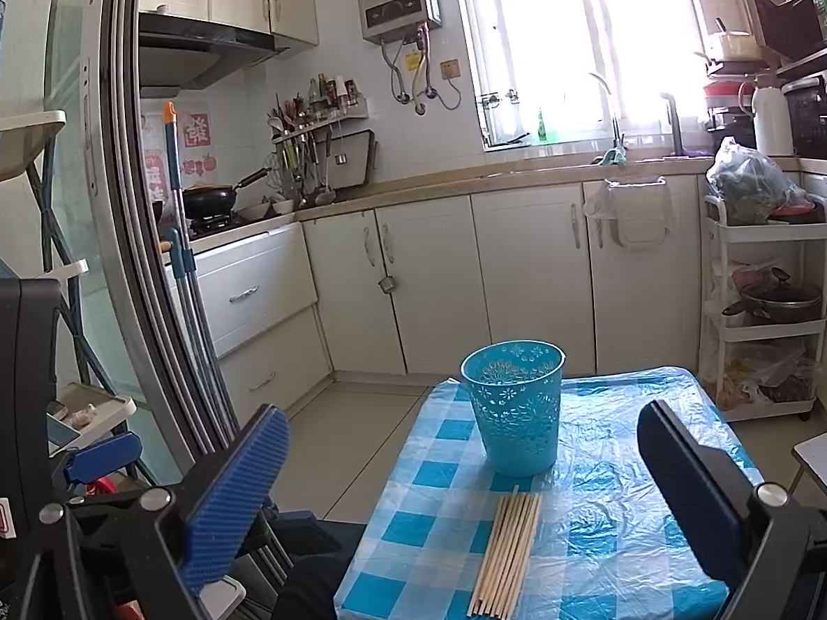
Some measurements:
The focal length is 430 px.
Can the hand, opened 25 cm, get around the basket seen at (500, 370)?
A: Yes
B: No
-> A
which is nearer, the chopstick seen at (500, 578) or the basket seen at (500, 370)
A: the basket
B: the chopstick
-> B
Tell me the actual length of the basket seen at (500, 370).
A: 19.1 cm
B: 4.1 cm
C: 8.8 cm
-> A
